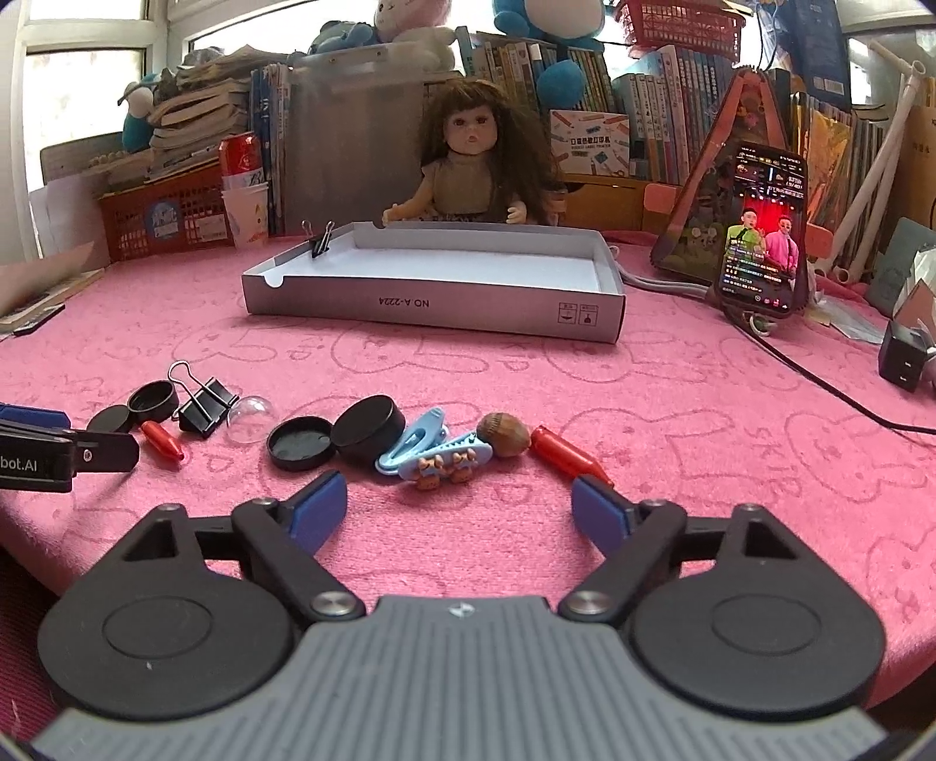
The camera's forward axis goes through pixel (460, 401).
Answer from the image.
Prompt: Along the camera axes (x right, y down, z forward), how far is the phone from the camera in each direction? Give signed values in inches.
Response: (10.7, -4.9, 12.2)

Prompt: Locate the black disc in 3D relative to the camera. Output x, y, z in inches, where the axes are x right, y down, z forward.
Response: (-1.6, 1.0, 7.1)

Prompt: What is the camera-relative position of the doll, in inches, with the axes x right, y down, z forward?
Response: (0.3, -10.1, 20.3)

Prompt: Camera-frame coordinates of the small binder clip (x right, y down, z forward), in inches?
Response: (-6.2, -5.8, 17.6)

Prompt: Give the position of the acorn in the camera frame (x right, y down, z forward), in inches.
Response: (0.7, 1.0, 7.2)

